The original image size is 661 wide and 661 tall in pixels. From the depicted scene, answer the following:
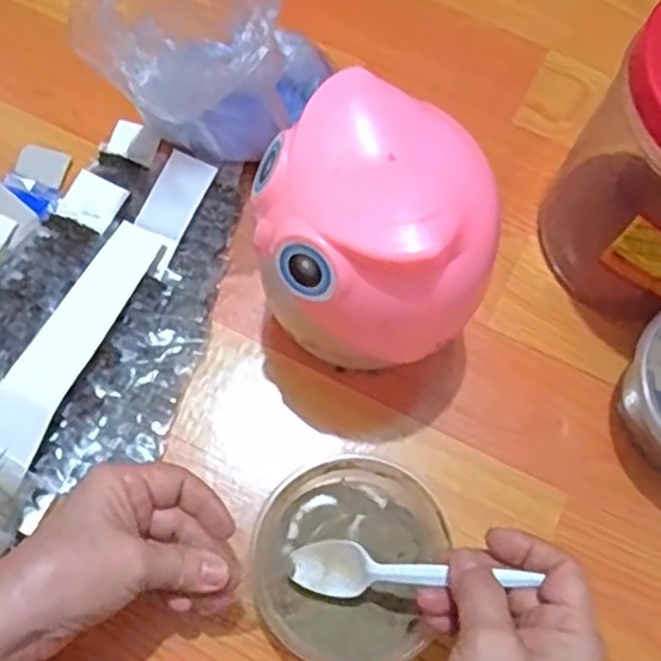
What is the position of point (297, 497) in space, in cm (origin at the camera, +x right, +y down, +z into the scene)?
(-2.1, 10.2, 45.4)

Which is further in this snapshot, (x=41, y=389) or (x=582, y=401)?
(x=582, y=401)

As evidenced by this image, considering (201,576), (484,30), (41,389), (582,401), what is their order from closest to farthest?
(201,576)
(41,389)
(582,401)
(484,30)

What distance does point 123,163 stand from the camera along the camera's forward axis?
0.534m

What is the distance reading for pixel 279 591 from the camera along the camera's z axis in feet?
1.416

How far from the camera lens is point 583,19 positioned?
60.0 centimetres

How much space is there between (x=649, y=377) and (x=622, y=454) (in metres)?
0.072

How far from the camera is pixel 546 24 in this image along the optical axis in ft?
1.947

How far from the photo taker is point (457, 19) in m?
0.583

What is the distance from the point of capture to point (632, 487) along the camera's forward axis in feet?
1.558

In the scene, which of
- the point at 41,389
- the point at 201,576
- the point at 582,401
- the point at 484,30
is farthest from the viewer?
the point at 484,30

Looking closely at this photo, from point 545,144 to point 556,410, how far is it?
0.668ft

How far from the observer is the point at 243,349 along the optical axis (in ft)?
1.616

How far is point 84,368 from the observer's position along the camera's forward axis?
0.448 m

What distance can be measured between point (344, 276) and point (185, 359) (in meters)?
0.179

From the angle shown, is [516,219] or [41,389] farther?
[516,219]

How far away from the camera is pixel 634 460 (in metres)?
0.482

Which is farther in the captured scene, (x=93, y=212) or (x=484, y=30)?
(x=484, y=30)

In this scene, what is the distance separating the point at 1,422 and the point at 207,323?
13.9cm

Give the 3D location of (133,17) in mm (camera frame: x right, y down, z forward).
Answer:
(-118, -188, 441)

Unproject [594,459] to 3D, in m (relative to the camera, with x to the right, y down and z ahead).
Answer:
(0.170, 0.083, 0.480)

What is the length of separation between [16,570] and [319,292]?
18.5 cm

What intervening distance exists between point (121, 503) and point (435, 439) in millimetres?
204
